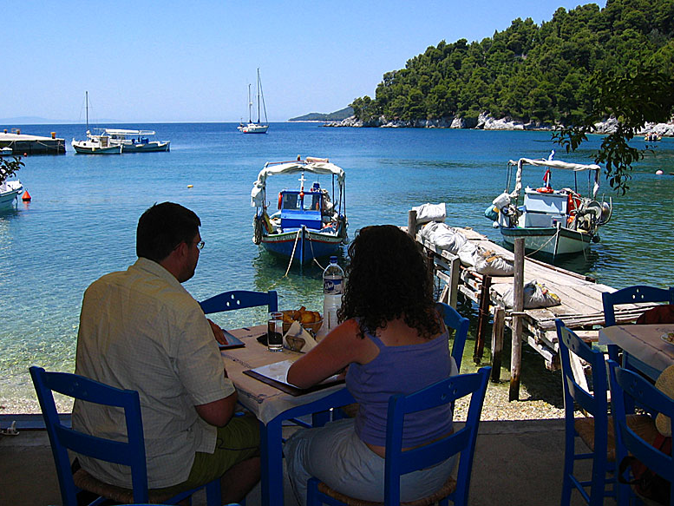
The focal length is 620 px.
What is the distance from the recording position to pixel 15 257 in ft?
56.8

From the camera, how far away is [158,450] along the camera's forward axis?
200cm

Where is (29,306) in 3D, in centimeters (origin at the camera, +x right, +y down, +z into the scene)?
(-591, 103, 1198)

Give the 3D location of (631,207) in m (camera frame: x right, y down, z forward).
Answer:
(12.80, -2.00, 27.04)

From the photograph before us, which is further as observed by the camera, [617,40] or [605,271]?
[617,40]

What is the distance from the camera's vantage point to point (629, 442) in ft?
6.61

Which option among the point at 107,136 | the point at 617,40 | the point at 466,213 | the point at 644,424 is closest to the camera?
the point at 644,424

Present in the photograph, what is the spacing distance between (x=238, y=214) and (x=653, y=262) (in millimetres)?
14828

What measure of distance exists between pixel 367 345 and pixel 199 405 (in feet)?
1.87

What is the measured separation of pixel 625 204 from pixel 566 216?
43.3 feet

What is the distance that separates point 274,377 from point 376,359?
1.51ft

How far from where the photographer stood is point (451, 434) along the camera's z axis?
2105 mm

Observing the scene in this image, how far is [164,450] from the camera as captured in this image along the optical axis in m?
2.01

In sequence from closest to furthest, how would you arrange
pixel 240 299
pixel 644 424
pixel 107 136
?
1. pixel 644 424
2. pixel 240 299
3. pixel 107 136

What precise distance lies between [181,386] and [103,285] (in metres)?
0.41

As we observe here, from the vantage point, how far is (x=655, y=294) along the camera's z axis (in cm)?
342

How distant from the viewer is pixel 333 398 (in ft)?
7.13

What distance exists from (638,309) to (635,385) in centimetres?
553

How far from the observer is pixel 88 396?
6.05ft

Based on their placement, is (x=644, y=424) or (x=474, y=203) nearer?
(x=644, y=424)

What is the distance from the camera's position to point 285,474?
10.3 ft

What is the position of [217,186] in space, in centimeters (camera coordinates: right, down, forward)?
(-677, -378, 3526)
